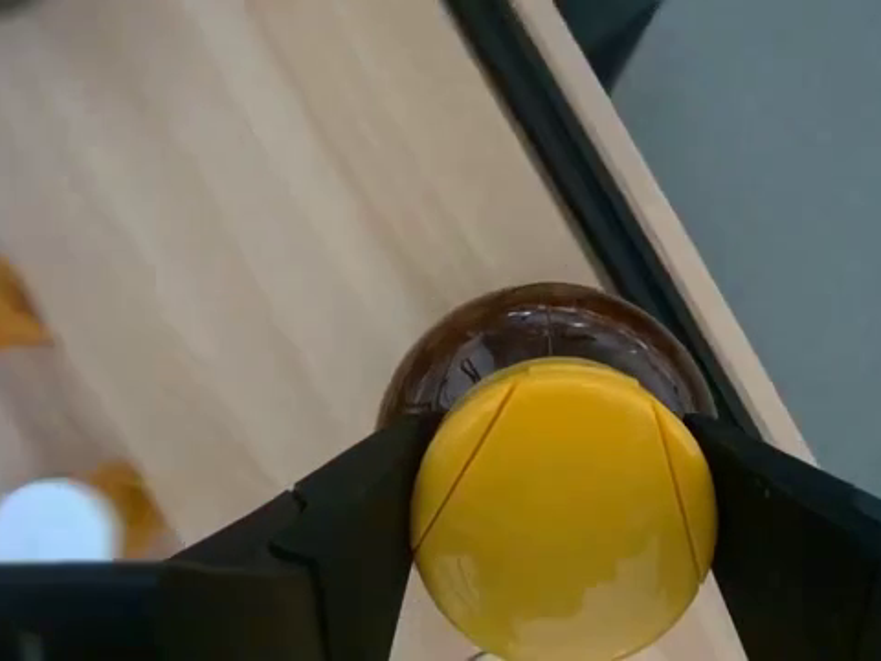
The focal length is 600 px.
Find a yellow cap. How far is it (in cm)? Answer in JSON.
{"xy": [564, 507], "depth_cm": 8.5}
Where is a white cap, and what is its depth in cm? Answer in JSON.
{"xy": [54, 524], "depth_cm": 21.2}
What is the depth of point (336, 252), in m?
0.233
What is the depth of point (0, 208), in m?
0.230
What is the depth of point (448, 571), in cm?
8.7
